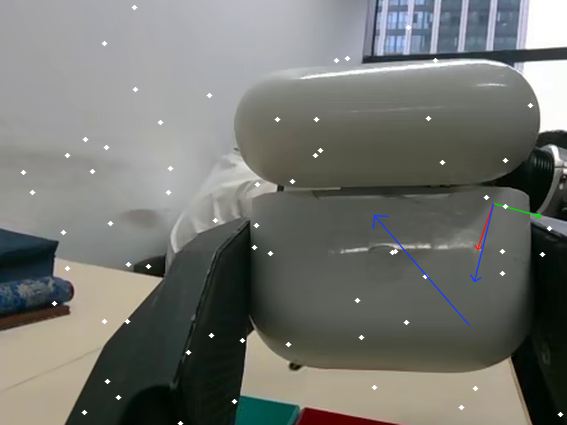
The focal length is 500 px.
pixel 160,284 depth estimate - 7.9 centimetres
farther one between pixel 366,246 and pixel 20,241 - pixel 20,241
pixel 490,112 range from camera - 7.8 centimetres
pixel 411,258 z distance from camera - 8.5 centimetres
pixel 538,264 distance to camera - 8.5 centimetres
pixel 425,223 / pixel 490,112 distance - 2.2 centimetres
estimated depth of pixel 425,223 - 8.6 centimetres
